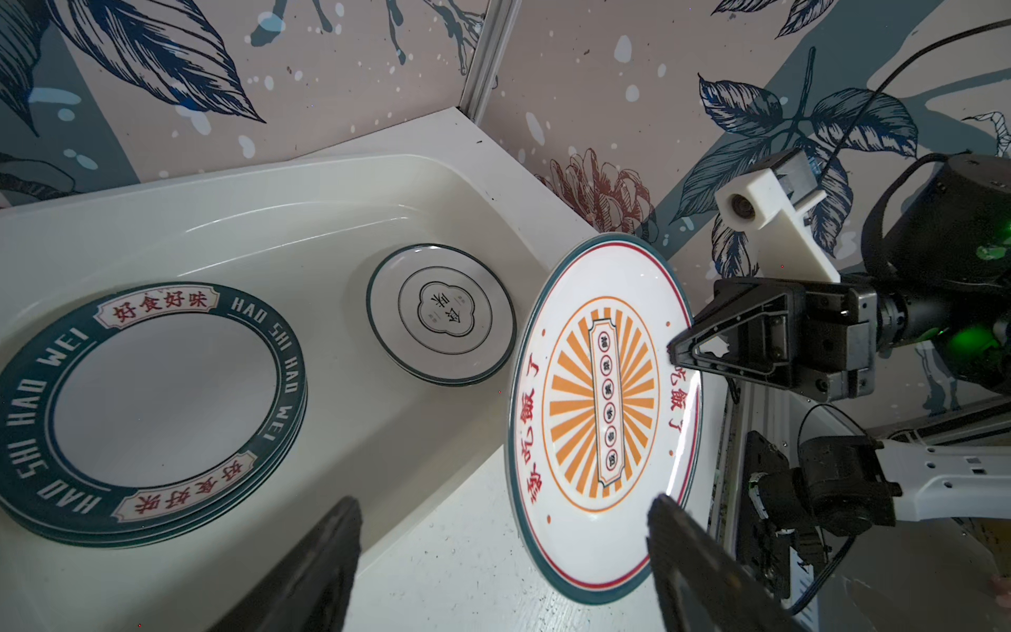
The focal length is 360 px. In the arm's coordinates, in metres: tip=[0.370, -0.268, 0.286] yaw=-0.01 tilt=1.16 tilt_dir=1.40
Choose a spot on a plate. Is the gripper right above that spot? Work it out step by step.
Plate: pixel (605, 406)
Where the gripper would land: (380, 580)
Offset right in the picture ~ 0.084 m
Offset up in the picture ~ 0.064 m
Picture right, in the arm's axes = (cos(yaw), sin(yaw)) = (cos(-0.01), sin(-0.01)) = (1.000, -0.010)
Picture up, in the arm's axes = (-sin(yaw), cos(yaw)) = (0.010, 1.000)
Move = offset right * picture right + offset up * picture up = 0.084 * (1.000, -0.010) + 0.064 * (0.010, 1.000) = (0.085, 0.063) m
Goal = tip + move = (0.370, -0.268) + (0.085, 0.063) = (0.455, -0.205) m
Distance to move = sqrt(0.085**2 + 0.063**2) = 0.106 m
Lined up (within 0.02 m)? 0.106 >= 0.02, so no
